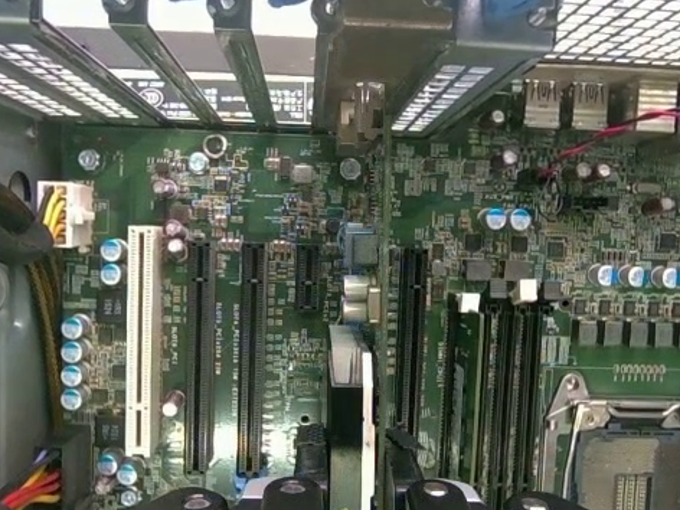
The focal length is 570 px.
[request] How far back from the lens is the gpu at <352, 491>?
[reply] 12.5 cm.
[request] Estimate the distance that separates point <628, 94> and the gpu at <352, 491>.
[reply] 16.8 cm.
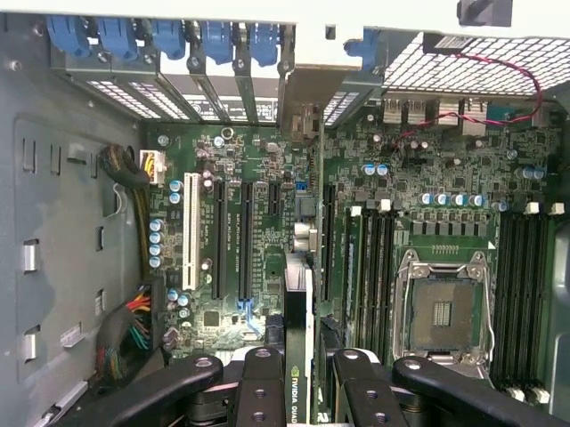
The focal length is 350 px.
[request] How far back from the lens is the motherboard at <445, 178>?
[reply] 27.3 cm.
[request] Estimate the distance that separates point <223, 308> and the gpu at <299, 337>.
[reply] 15.4 cm.
